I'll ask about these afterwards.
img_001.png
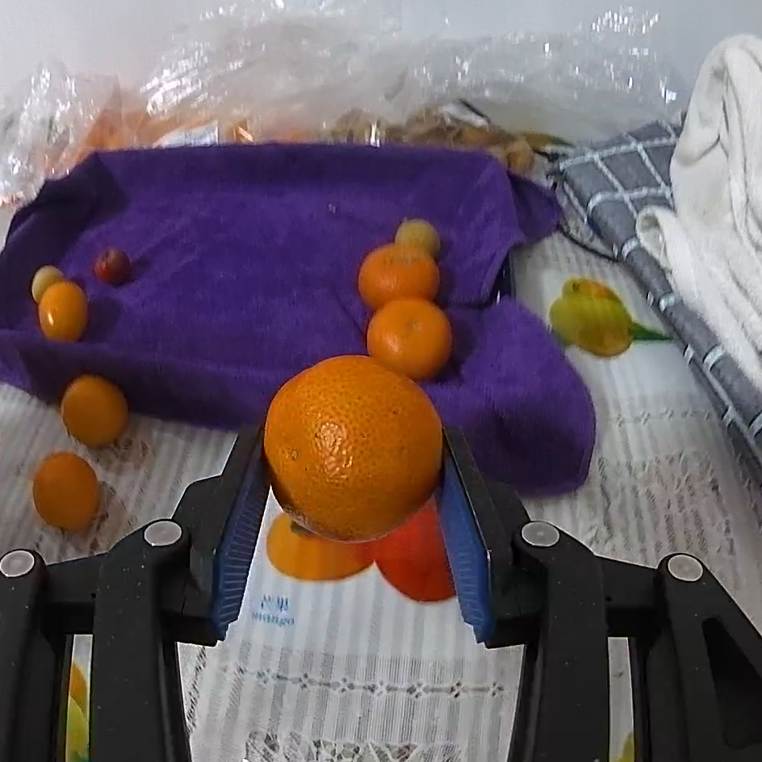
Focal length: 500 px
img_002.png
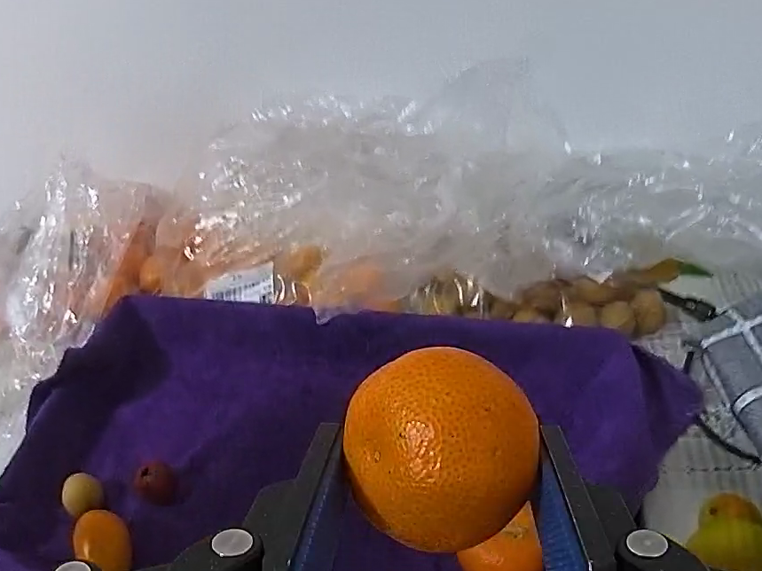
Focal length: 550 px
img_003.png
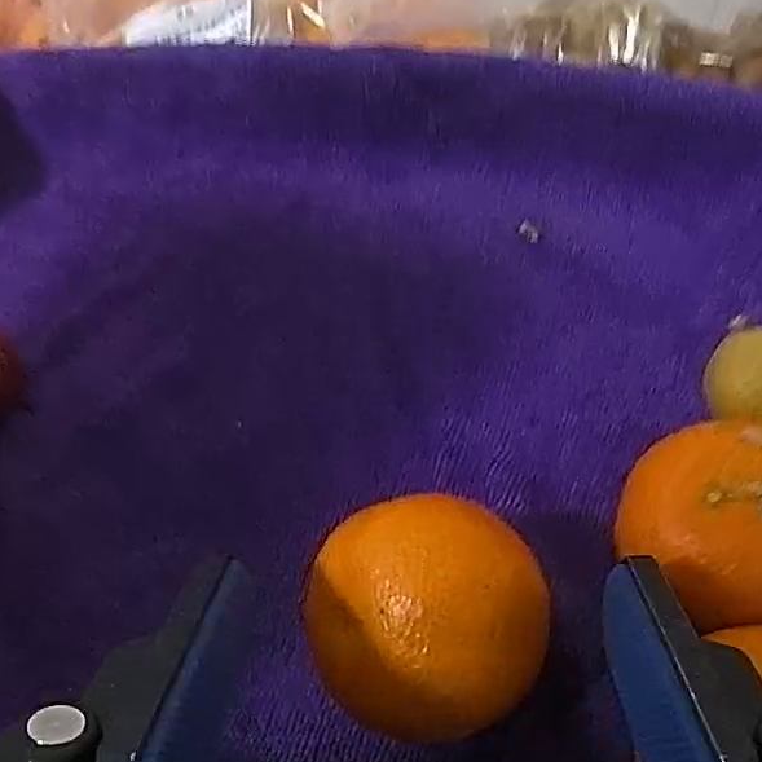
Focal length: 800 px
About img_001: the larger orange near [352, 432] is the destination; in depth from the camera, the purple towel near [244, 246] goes closer
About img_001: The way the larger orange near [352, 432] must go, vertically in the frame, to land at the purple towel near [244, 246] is up.
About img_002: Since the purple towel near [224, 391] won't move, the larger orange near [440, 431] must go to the left in the image to meet it.
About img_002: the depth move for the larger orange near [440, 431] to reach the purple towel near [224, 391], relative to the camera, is farther
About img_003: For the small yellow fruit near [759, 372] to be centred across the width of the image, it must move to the left.
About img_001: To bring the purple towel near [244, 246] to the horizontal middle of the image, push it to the right.
